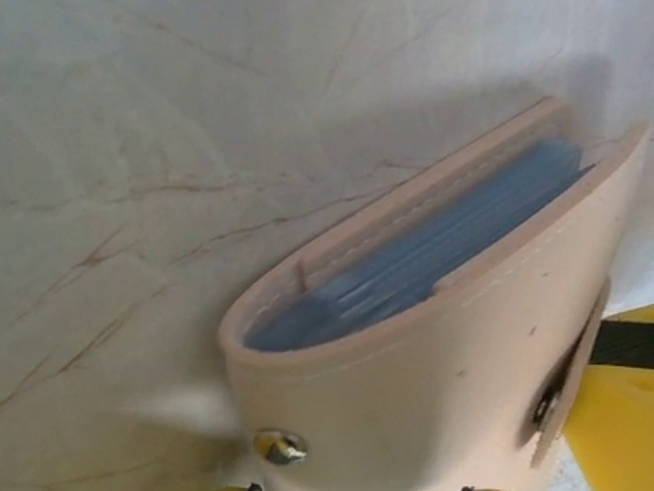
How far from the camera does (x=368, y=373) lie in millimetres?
71

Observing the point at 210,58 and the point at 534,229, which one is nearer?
the point at 210,58

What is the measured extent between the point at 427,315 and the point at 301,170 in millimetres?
22

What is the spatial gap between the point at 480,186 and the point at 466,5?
0.028 meters

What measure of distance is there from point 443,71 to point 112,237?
0.155ft

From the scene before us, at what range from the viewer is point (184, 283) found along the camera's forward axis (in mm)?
71

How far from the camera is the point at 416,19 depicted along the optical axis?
7.6cm

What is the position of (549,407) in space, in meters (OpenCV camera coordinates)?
(0.043, 0.031, 0.118)

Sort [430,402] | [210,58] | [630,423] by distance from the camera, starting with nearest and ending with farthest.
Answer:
[210,58] < [430,402] < [630,423]

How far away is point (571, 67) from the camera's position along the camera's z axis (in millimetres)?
103

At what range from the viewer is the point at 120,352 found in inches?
2.71

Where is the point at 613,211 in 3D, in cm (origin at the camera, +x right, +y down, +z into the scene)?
(4.5, -0.5, 9.7)

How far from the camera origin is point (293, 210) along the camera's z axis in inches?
3.01

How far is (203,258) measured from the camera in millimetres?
71

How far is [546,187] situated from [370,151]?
0.036m

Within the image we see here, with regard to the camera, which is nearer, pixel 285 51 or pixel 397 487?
pixel 285 51

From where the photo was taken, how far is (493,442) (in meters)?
0.103

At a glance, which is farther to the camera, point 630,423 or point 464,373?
point 630,423

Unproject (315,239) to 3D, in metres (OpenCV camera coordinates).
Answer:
(-0.001, -0.001, 0.081)

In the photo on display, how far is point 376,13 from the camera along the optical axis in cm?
7.1

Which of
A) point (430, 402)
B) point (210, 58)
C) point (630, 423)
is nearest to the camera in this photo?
point (210, 58)

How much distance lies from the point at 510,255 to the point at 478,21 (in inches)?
1.22
